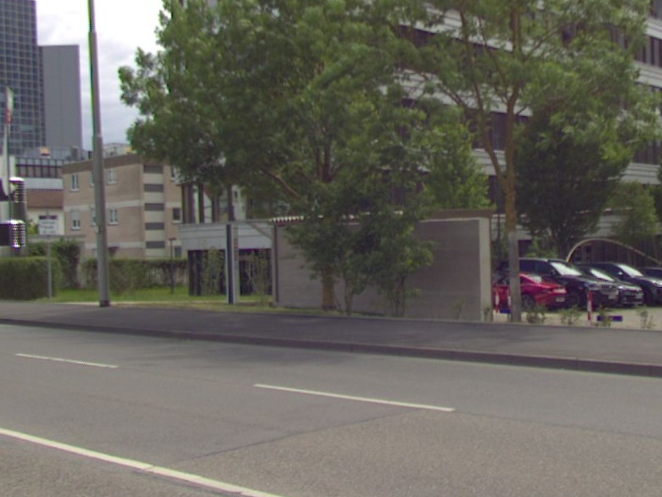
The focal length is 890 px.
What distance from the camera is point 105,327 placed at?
64.7 feet

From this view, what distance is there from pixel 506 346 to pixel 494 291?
751cm

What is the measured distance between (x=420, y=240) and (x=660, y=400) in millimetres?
12550

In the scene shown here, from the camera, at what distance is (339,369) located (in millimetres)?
12347

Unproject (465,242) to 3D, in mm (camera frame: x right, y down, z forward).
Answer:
(3132, -130, 20424)

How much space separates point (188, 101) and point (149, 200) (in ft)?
143

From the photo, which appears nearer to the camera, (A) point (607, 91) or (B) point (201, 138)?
(A) point (607, 91)

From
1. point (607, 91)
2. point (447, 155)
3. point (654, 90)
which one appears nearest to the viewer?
point (654, 90)

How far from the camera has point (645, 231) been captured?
4423 centimetres

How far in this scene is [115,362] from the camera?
1391 centimetres

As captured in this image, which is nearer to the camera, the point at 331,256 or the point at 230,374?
the point at 230,374

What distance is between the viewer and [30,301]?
29.5 metres

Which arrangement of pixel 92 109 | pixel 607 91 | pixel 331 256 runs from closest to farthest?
1. pixel 607 91
2. pixel 331 256
3. pixel 92 109

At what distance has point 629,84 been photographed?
638 inches

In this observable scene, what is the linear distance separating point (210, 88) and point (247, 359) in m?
10.1

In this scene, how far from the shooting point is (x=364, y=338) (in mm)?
14978

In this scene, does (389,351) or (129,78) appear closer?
(389,351)

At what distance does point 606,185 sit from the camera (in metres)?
39.2

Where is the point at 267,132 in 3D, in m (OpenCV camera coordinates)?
(-1.29, -2.31, 18.45)

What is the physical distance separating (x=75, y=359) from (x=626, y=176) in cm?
2975

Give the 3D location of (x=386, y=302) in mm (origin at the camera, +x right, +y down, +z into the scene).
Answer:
(1398, 1319, 22234)

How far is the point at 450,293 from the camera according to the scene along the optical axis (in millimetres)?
20755

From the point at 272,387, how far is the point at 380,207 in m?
8.78
